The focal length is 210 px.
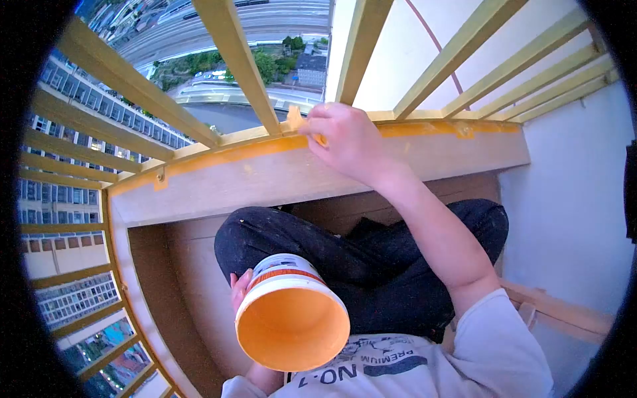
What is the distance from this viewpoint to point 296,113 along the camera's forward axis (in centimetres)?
32.4

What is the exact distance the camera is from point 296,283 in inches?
6.87

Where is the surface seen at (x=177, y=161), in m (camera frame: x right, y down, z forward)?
(-0.325, -0.066, 0.345)

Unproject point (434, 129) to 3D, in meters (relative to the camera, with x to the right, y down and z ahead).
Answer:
(0.230, -0.137, 0.394)

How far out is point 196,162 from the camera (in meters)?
0.355

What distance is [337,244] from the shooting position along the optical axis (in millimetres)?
392

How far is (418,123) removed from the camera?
1.266 feet

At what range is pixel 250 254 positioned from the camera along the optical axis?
275 millimetres

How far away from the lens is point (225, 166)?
36.3cm

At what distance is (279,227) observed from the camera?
0.314 m

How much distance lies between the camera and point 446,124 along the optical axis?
394 mm
